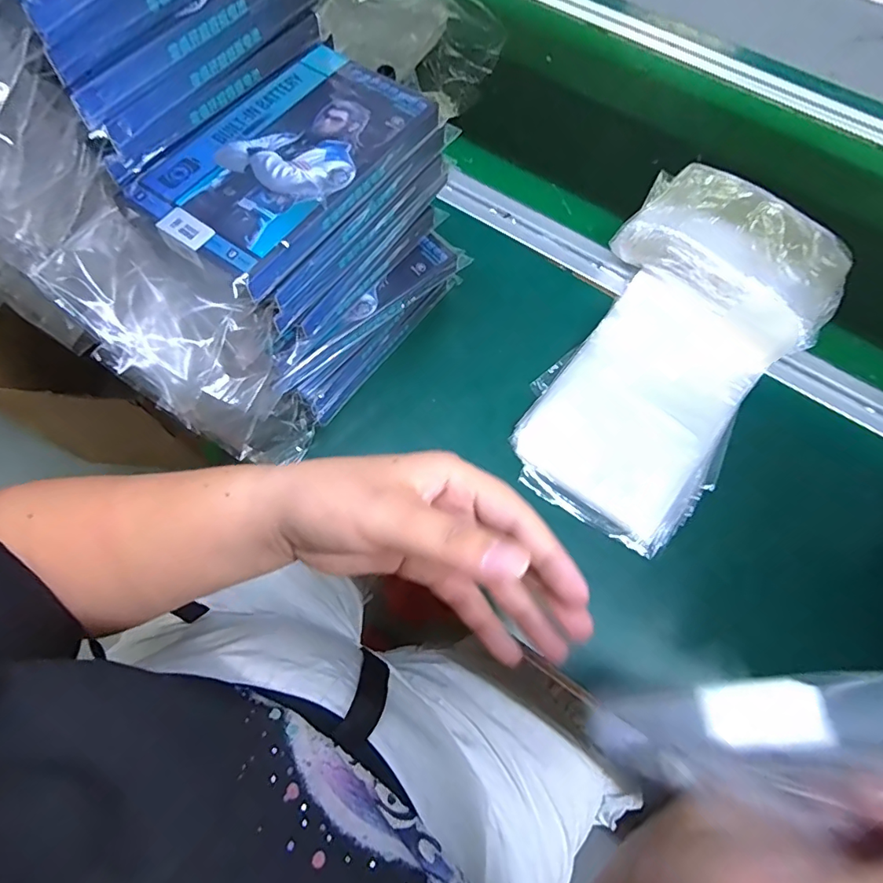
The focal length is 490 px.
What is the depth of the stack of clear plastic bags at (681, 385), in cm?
39.6
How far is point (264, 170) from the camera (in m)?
0.274
